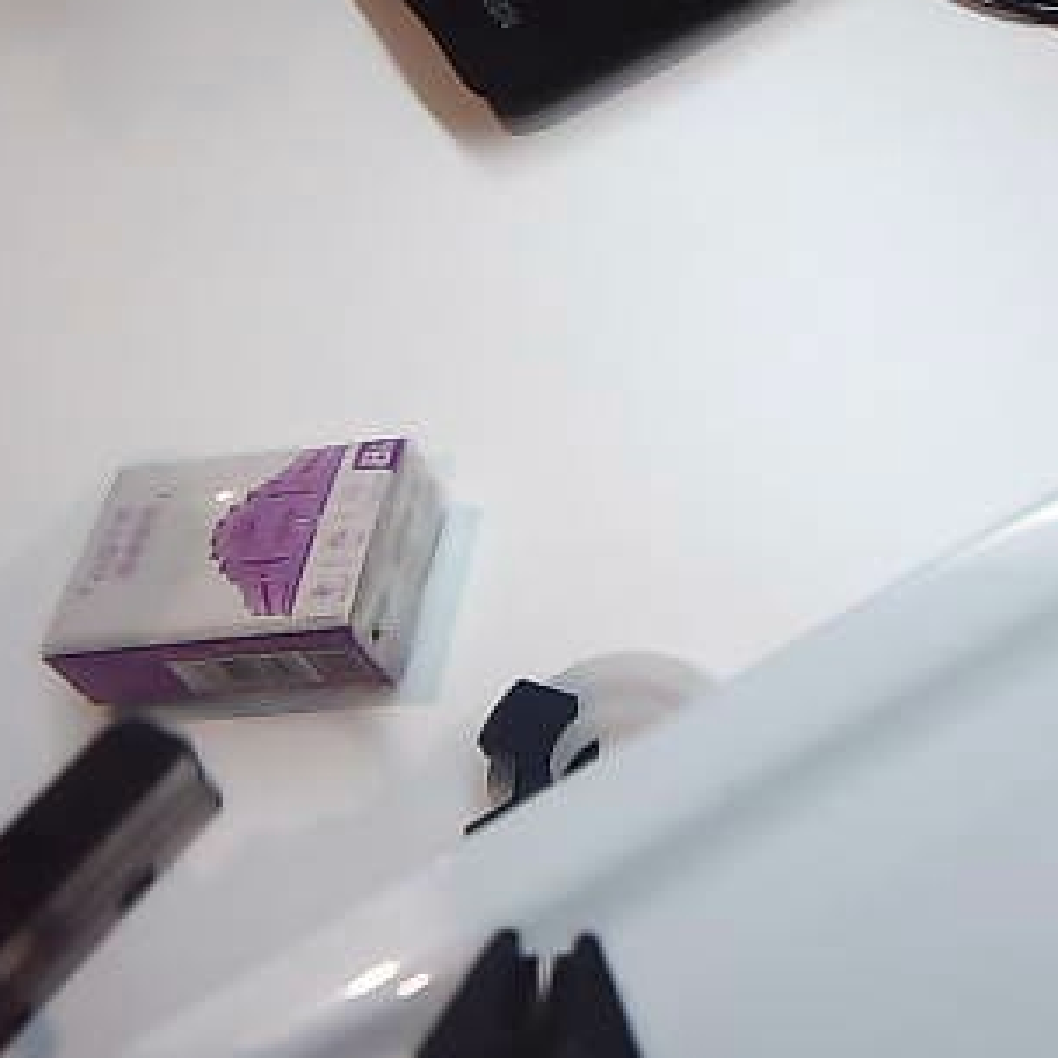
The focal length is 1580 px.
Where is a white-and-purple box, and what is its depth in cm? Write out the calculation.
Location: (255, 572)
Edge pixels: (69, 588), (430, 557)
Size in the image = √((430 - 69)² + (588 - 557)²) = 362 px
Physical size ≈ 8.0 cm
Distance = focal length × physical size / size in the image = 1580 × 8.0 / 362 = 34.9 cm
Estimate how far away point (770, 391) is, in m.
0.387
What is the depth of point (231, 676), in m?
0.352
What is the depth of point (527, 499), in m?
0.383
